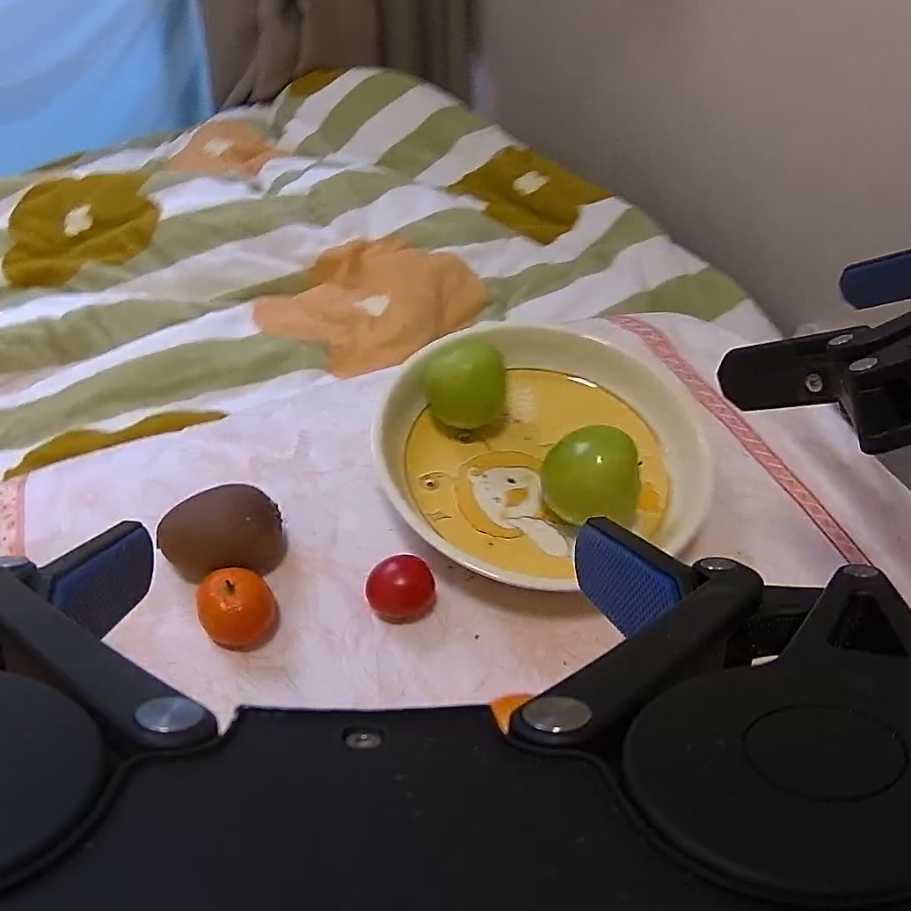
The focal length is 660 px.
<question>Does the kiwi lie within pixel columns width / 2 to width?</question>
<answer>no</answer>
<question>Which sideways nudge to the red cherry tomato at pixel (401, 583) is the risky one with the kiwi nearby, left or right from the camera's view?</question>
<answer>left</answer>
